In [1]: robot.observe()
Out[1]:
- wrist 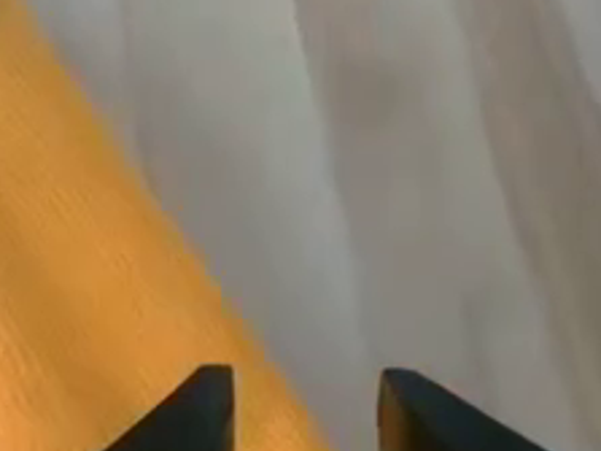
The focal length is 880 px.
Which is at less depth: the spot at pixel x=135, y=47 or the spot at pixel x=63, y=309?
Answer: the spot at pixel x=63, y=309
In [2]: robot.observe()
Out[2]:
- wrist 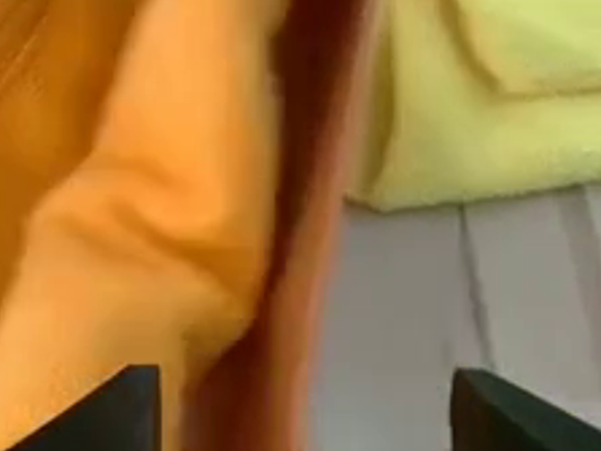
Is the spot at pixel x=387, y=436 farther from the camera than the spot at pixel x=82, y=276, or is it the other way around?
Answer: the spot at pixel x=387, y=436
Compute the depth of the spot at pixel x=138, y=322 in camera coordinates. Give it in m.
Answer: 0.187 m
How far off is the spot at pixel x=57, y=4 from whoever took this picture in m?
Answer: 0.215 m
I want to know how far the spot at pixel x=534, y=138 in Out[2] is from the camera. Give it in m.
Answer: 0.278 m
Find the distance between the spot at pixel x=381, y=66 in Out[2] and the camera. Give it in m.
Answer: 0.273 m
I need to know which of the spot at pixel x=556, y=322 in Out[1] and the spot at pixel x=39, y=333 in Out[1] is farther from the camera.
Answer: the spot at pixel x=556, y=322 in Out[1]
